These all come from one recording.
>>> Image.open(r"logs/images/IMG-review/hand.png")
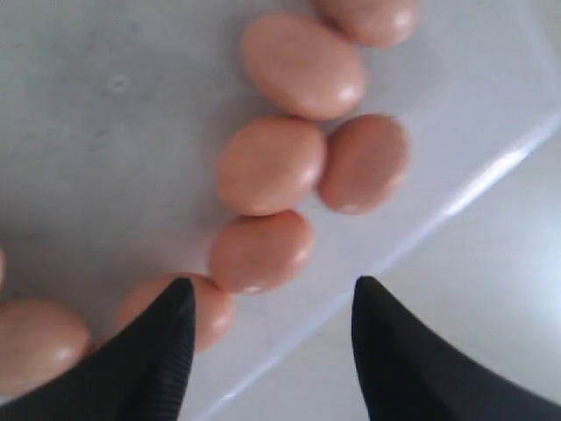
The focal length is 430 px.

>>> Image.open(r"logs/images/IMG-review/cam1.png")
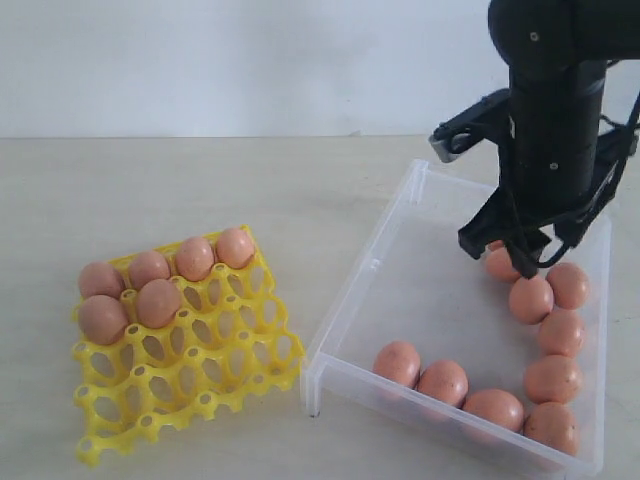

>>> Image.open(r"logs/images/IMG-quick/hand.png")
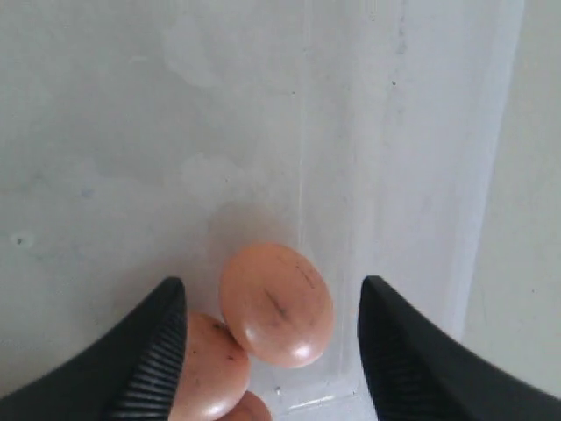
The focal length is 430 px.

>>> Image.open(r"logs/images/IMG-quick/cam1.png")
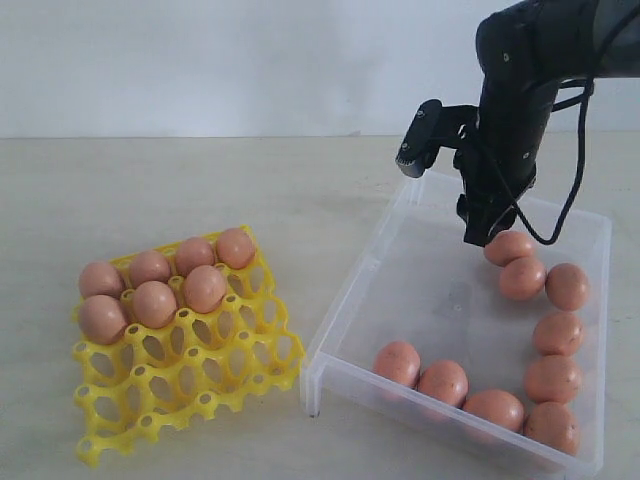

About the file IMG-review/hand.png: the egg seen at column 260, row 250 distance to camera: 8 inches
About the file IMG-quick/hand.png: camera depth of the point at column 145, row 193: 7 inches
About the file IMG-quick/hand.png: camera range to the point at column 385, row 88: 8 inches
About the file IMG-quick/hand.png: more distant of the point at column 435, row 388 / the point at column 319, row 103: The point at column 319, row 103
